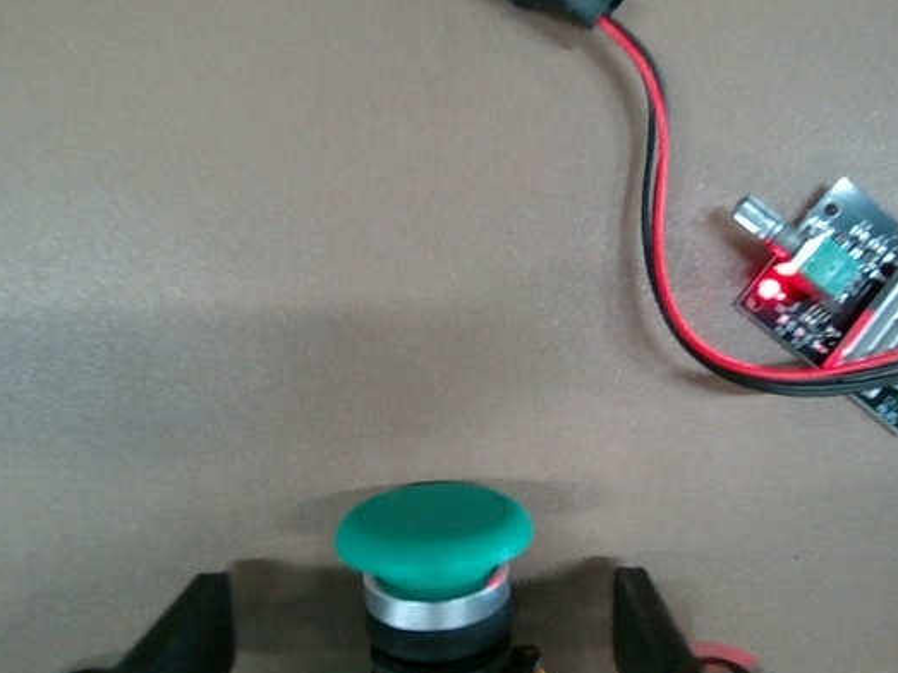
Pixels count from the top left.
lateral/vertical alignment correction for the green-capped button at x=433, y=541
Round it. 0 cm right, 3 cm up
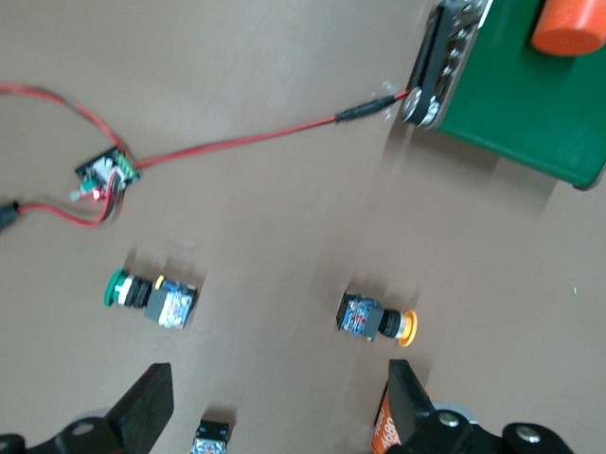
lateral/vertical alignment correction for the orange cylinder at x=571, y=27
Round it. 20 cm right, 20 cm up
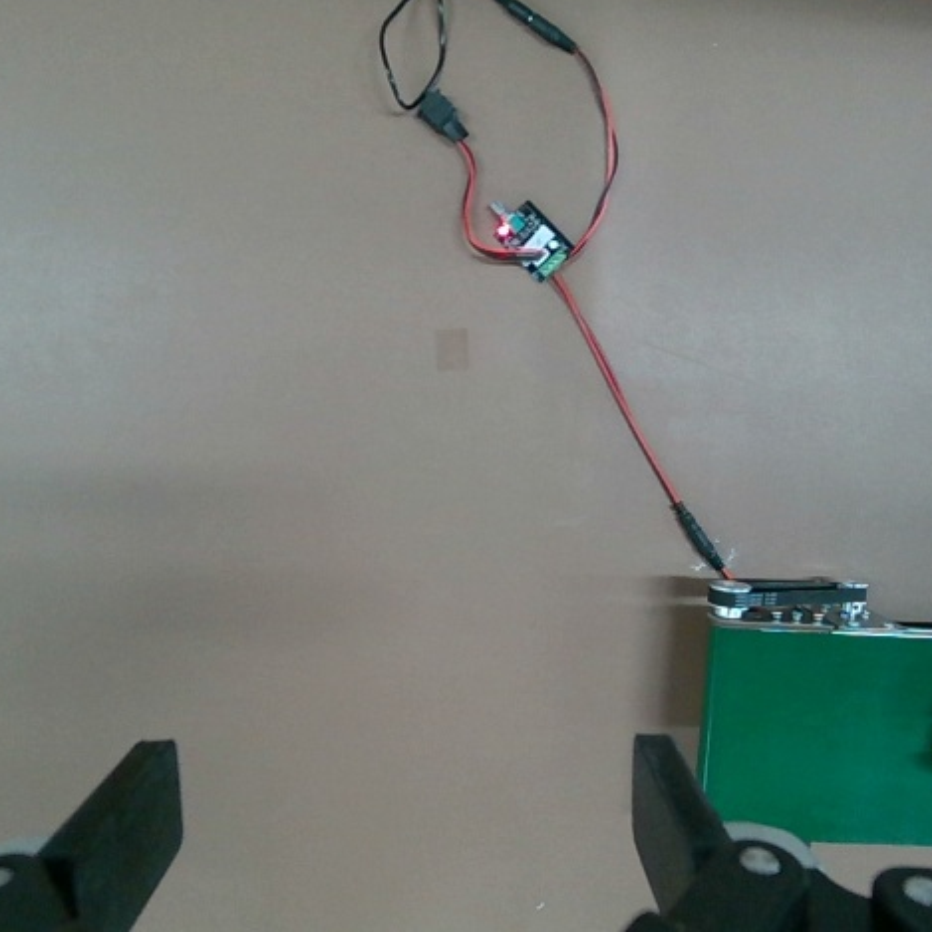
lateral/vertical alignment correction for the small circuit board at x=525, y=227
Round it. 6 cm right, 20 cm up
